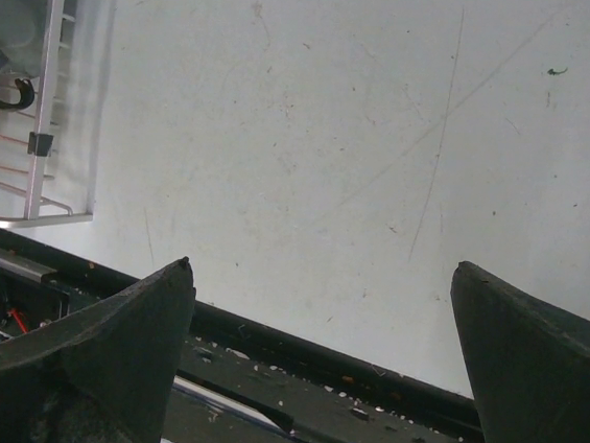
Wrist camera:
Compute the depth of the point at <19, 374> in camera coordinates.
~67 mm
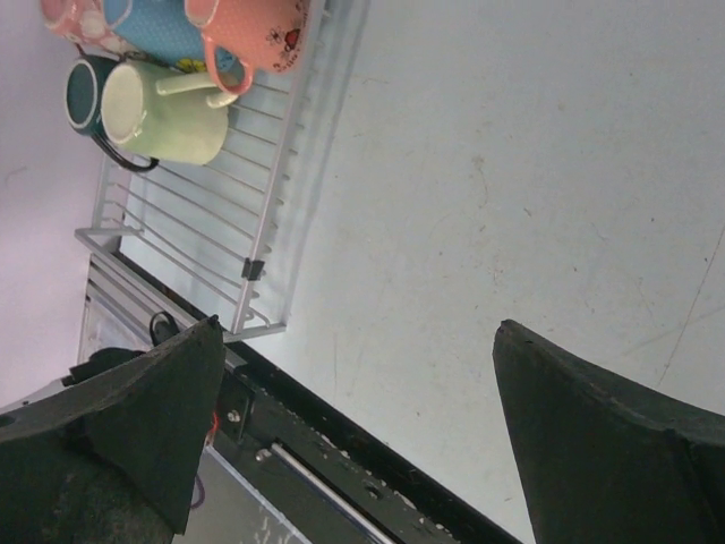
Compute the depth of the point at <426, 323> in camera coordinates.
~421 mm
